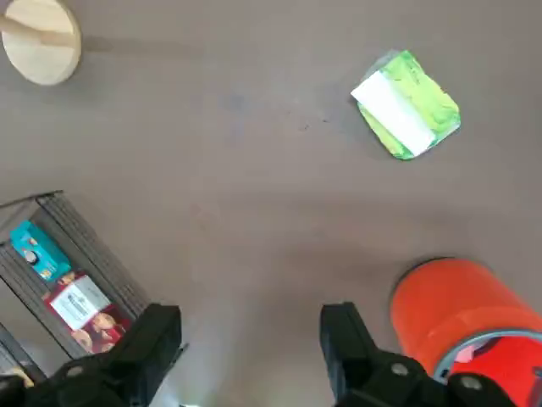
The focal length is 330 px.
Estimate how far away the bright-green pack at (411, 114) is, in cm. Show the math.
Real size ≈ 14.5 cm
Edge pixels: (374, 64), (435, 145)
Apparent size = √((435 − 374)² + (145 − 64)²) = 101 px
Distance = focal length × real size / apparent size = 330 × 14.5 / 101 = 47.4 cm
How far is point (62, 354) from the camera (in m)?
0.72
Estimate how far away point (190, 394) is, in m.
0.68
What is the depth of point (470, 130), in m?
0.50
